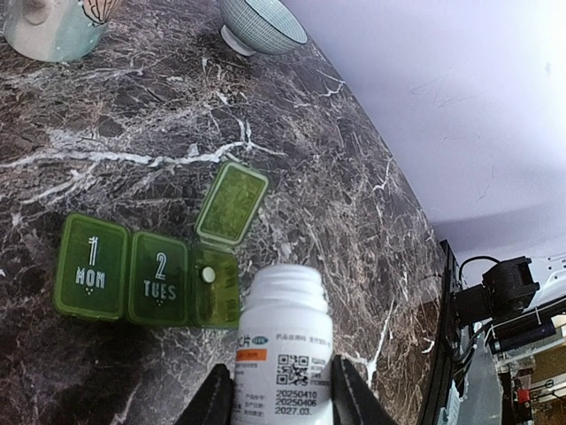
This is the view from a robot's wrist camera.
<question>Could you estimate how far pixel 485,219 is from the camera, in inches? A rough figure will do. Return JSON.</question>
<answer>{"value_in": 22}</answer>
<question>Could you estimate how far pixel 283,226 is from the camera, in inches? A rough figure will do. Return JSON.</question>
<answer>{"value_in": 9}</answer>
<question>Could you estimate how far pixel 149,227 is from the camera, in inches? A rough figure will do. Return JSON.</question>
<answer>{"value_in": 6}</answer>
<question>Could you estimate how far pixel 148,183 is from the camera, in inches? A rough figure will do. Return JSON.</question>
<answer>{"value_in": 6}</answer>
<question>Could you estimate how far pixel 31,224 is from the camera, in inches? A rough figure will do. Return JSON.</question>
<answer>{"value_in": 4}</answer>
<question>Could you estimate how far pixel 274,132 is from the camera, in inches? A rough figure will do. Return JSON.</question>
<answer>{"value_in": 11}</answer>
